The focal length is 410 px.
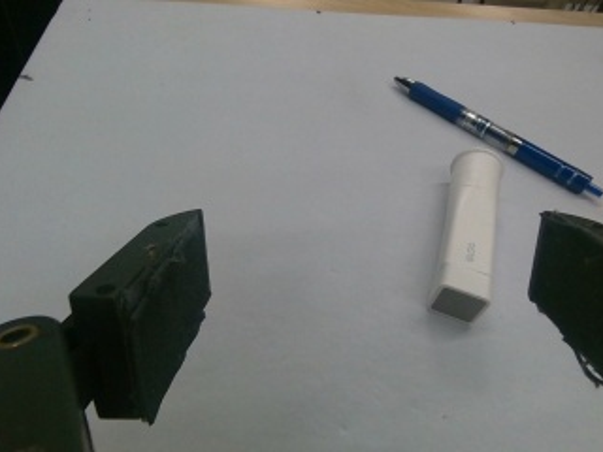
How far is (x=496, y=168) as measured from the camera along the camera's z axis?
0.198m

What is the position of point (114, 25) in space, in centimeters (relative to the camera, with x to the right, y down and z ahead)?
(-13.7, -14.8, 30.9)

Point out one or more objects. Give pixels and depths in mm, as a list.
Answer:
- white capped tube (470, 230): 169 mm
- blue pen (504, 142): 241 mm

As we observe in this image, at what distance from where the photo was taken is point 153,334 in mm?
70

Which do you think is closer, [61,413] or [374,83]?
[61,413]

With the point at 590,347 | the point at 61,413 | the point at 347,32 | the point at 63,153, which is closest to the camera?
the point at 61,413

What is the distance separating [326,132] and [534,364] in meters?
0.160

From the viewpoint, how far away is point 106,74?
262mm

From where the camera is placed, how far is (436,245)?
0.189 m

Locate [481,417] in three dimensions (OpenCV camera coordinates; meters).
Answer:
(0.062, 0.066, 0.137)

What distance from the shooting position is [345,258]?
18.0 centimetres

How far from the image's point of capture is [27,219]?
180 millimetres

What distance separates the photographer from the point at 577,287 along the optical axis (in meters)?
0.080

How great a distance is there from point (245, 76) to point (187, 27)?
0.083m

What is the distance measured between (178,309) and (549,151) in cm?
25.9

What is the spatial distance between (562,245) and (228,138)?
0.182 metres

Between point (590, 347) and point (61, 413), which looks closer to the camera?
point (61, 413)

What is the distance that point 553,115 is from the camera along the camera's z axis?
28.2cm
